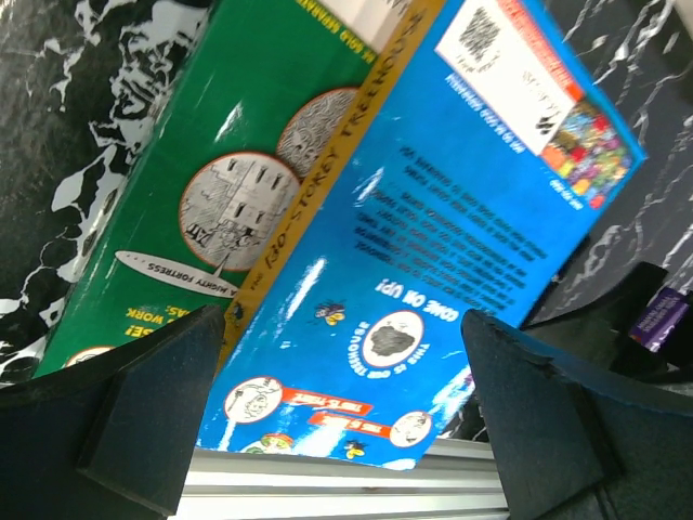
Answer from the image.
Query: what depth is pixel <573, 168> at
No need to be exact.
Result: Roughly 18 cm from the viewpoint.
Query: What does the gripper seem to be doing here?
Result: Picking up or placing a book
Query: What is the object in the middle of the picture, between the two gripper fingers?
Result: It is a blue book with a gold-brown spine, lying with its back cover facing up.
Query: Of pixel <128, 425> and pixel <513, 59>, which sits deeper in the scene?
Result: Pixel <513, 59> is the more distant one.
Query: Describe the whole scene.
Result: A blue book with a gold-brown spine lies next to a green book on a shiny black surface with white marble-like veins. Two dark gripper fingers reach in from the lower left and lower right, on either side of the blue book. Pale metallic-looking strips run along the bottom of the view, and a small purple item sits near the right edge.
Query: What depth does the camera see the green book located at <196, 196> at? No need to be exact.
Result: Close to 14 cm.
